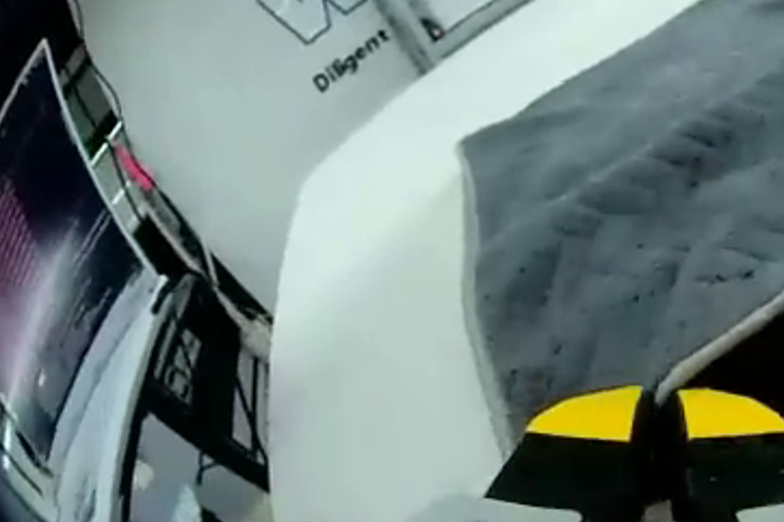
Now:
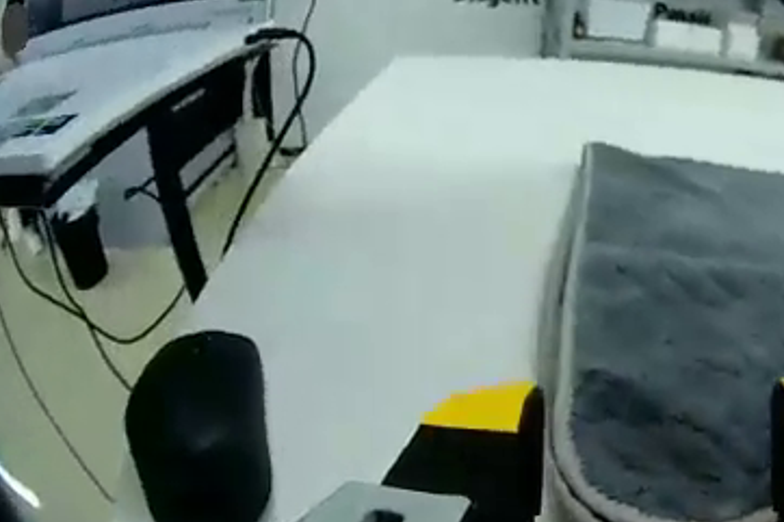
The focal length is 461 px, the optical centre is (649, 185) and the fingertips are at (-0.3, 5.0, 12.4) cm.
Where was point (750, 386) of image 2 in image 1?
[654, 299]
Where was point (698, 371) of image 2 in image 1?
[601, 314]
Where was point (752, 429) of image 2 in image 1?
[660, 347]
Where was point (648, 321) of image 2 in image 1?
[544, 290]
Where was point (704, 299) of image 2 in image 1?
[587, 233]
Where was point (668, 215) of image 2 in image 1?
[540, 165]
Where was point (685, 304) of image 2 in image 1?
[572, 249]
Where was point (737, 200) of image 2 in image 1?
[602, 100]
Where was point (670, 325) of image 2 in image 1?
[564, 282]
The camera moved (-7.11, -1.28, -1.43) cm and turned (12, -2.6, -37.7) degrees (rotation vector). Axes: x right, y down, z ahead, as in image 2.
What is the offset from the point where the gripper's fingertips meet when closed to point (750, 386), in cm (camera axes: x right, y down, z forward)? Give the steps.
Match in image 1: (654, 299)
Lens distortion: significant, but it mostly cancels in the depth
Without the rotation = (654, 299) rotated by (-12, 2.6, 37.7) degrees = (566, 385)
Disparity in x = 566 − 750 = -184 px
Pixels from centre = 566 − 649 = -83 px
Depth = (focal length × move right − pixels from centre × move ahead) ÷ disparity = (461 × (-7.11) − (-83) × (-1.43)) ÷ (-184) = (-3277.71 − 118.69) ÷ (-184) = -3396.4 ÷ (-184) = 18.5 cm
Right of the camera ≈ 4.4 cm
Down from the camera ≈ 8.8 cm
From the fingertips = (right, down, depth) − fingertips = (4.4, 8.8, 18.5) − (-0.3, 5.0, 12.4) = (4.7, 3.8, 6.1) cm
If I closed now, would that point be between the fingertips? no
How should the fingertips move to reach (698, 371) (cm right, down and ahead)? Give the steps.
Match in image 1: (601, 314)
Lens distortion: small
Without the rotation = (601, 314) rotated by (-12, 2.6, 37.7) degrees = (513, 362)
Disparity in x = 513 − 698 = -185 px
Pixels from centre = 513 − 649 = -136 px
Depth = (focal length × move right − pixels from centre × move ahead) ÷ disparity = (461 × (-7.11) − (-136) × (-1.43)) ÷ (-185) = (-3277.71 − 194.48) ÷ (-185) = -3472.19 ÷ (-185) = 18.8 cm
Right of the camera ≈ 2.1 cm
Down from the camera ≈ 8.1 cm
From the fingertips = (right, down, depth) − fingertips = (2.1, 8.1, 18.8) − (-0.3, 5.0, 12.4) = (2.4, 3.1, 6.4) cm
If I closed now, would that point be between the fingertips? no
